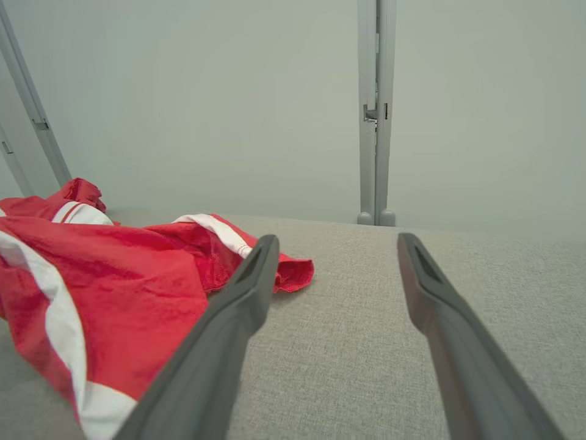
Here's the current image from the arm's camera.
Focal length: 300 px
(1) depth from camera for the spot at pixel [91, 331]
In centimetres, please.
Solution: The depth is 22.8 cm.
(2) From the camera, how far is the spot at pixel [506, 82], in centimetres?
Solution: It's roughly 52.8 cm from the lens.
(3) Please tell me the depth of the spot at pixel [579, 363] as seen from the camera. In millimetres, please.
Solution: About 192 mm.
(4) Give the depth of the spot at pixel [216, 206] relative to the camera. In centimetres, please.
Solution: 86.9 cm or so.
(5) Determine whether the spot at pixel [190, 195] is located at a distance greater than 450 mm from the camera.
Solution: yes
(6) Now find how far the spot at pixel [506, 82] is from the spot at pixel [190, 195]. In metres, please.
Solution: ~0.813 m
